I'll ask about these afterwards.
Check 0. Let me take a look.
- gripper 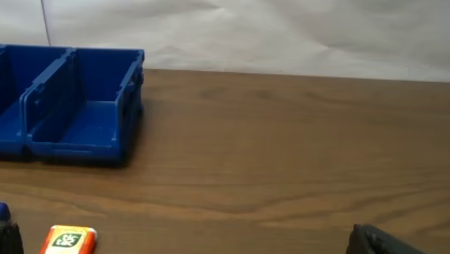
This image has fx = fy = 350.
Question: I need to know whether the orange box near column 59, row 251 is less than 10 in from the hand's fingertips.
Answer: yes

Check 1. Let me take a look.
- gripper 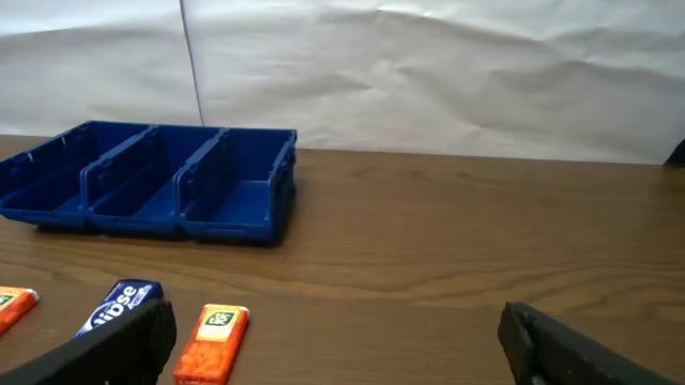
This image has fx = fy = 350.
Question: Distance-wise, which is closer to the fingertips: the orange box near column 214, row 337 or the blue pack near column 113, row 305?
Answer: orange box

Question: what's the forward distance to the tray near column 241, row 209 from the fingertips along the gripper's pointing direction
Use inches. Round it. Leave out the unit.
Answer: 12

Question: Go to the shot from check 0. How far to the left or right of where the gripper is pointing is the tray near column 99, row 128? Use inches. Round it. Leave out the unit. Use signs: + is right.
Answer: -5

